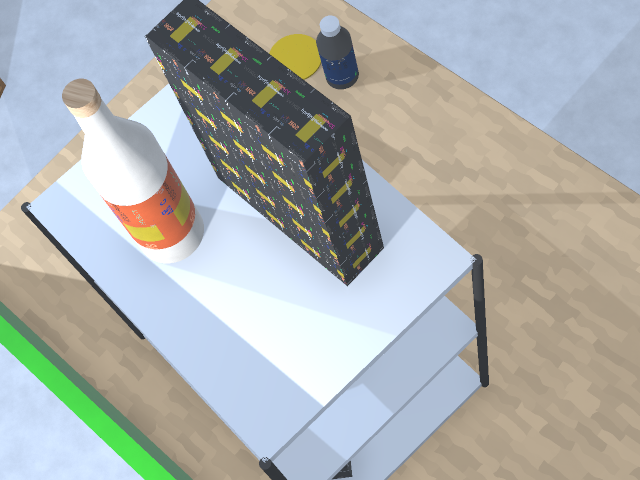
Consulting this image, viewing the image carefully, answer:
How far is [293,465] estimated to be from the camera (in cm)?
136.9

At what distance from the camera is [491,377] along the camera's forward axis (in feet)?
5.314

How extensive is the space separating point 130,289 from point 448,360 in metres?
0.404

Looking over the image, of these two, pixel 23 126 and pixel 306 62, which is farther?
pixel 23 126

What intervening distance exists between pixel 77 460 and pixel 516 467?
1.309 m

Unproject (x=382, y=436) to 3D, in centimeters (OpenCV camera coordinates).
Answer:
(8.8, 27.6, 159.6)

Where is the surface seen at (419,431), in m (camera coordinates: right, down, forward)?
(0.139, 0.268, 1.591)

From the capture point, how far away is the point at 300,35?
189.5cm

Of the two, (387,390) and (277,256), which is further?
(387,390)

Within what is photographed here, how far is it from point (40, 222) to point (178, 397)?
0.442 metres

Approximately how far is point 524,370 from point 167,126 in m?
0.637

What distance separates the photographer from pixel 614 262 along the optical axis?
166.0 cm

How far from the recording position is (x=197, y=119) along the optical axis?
1.126m

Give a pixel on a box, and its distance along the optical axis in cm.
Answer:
(271, 137), 96.2 cm

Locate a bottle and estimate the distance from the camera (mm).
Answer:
[337,54], 1753 mm

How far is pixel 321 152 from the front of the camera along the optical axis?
3.152 feet

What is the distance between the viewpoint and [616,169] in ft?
8.710

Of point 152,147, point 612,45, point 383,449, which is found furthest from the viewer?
point 612,45

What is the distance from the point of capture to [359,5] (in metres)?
2.945
